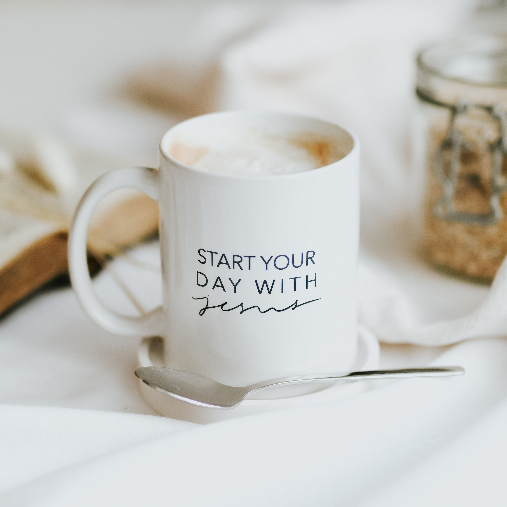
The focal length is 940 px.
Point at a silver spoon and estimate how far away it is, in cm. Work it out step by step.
Position in the image: (234, 396)
Opposite edges: (143, 381), (462, 373)
Span in the image = sqrt((462 - 143)^2 + (381 - 373)^2) = 319 px
True span ≈ 13.1 cm
Depth = focal length * true span / span in the image = 940 * 13.1 / 319 = 38.6 cm
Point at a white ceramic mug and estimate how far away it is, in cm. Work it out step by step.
Position in the image: (245, 257)
Opposite edges: (70, 231), (354, 276)
Span in the image = sqrt((354 - 70)^2 + (276 - 231)^2) = 288 px
True span ≈ 11.6 cm
Depth = focal length * true span / span in the image = 940 * 11.6 / 288 = 37.9 cm
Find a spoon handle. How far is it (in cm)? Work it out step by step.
Position in the image: (365, 375)
Opposite edges: (251, 386), (462, 369)
Span in the image = sqrt((462 - 251)^2 + (386 - 369)^2) = 212 px
True span ≈ 8.8 cm
Depth = focal length * true span / span in the image = 940 * 8.8 / 212 = 39.0 cm
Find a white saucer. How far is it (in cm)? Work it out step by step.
Position in the image: (253, 405)
Opposite edges: (143, 395), (376, 367)
Span in the image = sqrt((376 - 143)^2 + (395 - 367)^2) = 235 px
True span ≈ 9.8 cm
Depth = focal length * true span / span in the image = 940 * 9.8 / 235 = 39.2 cm
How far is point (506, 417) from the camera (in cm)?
36.7
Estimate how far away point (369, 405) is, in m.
0.377
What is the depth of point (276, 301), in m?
0.374
